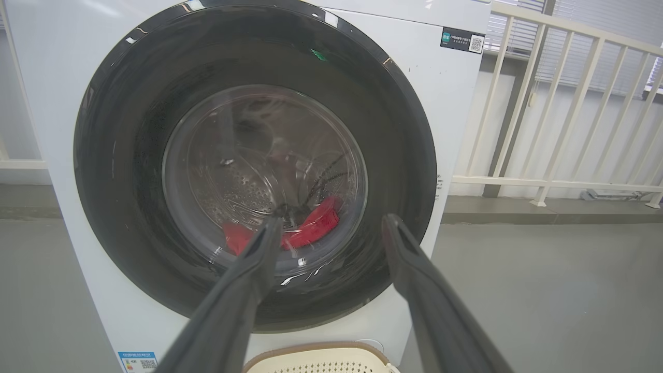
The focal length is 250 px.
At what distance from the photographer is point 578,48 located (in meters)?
1.11

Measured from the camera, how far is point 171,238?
365 millimetres

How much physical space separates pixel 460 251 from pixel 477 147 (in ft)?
2.06

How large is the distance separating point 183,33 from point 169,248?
285 millimetres

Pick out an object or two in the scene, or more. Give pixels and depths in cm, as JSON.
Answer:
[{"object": "white washing machine", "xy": [456, 103], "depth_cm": 36.4}, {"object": "cream railing", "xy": [576, 103], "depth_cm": 118.8}, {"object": "cream basket", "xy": [316, 357], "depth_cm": 48.0}]

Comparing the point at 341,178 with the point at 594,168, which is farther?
the point at 594,168

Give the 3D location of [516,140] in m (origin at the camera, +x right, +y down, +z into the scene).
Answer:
(1.019, -0.215, 1.360)

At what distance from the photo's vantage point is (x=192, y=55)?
0.27 m

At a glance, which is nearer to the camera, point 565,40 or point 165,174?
point 165,174

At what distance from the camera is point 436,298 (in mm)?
66

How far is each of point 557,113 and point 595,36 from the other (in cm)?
36.8

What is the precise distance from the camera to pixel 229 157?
40.1cm

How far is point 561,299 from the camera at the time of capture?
82.1 centimetres

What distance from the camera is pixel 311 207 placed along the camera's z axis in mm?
456

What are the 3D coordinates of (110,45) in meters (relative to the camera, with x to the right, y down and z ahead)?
(-0.253, -0.154, 0.275)

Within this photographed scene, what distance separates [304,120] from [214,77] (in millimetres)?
125

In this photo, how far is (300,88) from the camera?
0.31 m

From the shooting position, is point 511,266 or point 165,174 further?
point 511,266
